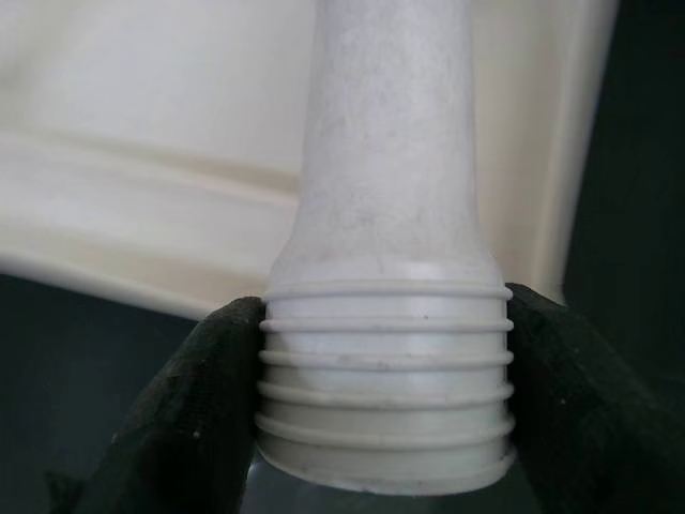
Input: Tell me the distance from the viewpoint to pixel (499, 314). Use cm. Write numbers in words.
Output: Eight centimetres
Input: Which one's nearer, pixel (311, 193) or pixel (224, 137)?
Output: Pixel (311, 193)
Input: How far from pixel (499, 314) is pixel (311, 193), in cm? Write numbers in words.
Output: Four centimetres
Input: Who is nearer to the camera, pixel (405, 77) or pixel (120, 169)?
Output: Pixel (405, 77)
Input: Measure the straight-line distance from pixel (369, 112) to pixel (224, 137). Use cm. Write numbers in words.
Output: Twelve centimetres
